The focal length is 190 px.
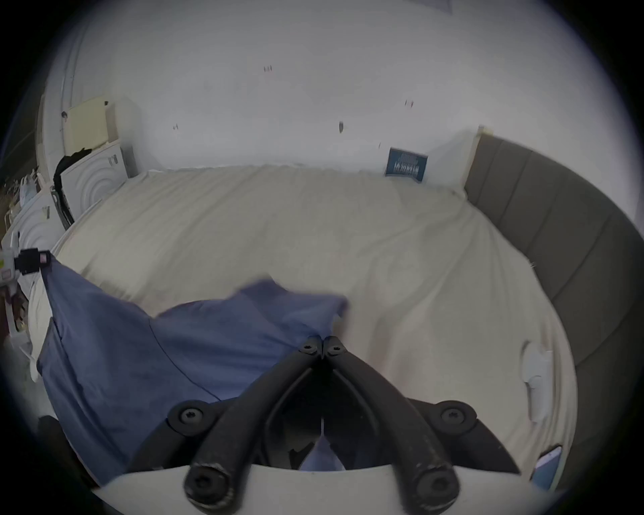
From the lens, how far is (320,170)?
2.357 ft

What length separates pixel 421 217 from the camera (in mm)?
439

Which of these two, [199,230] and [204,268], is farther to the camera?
[199,230]

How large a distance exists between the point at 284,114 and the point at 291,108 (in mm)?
41

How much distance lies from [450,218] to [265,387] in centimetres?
56.4

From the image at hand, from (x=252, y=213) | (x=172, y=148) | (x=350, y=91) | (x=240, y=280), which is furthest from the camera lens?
(x=172, y=148)

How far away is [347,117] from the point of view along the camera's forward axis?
0.659 m

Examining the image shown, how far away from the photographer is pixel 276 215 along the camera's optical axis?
41.8cm

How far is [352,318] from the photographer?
23.9 centimetres

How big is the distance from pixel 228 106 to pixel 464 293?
1.126 meters

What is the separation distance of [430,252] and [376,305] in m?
0.176

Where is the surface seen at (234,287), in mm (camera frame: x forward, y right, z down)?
(268, -132, 44)

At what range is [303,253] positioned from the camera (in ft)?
1.069

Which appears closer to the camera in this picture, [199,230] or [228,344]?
[228,344]

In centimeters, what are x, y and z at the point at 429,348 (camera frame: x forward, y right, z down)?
(20.3, 13.8, 11.7)

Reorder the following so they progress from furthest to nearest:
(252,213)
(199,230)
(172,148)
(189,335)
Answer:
1. (172,148)
2. (252,213)
3. (199,230)
4. (189,335)

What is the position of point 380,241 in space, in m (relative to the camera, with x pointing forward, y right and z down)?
(0.354, 0.111, -0.031)

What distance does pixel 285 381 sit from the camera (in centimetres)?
6.6

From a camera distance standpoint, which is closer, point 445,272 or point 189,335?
point 189,335

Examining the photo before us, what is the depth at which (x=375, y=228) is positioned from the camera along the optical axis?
38.8 cm

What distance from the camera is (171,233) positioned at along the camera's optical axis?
1.180 ft

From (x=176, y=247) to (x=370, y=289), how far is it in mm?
387

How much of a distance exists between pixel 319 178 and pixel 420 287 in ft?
1.655
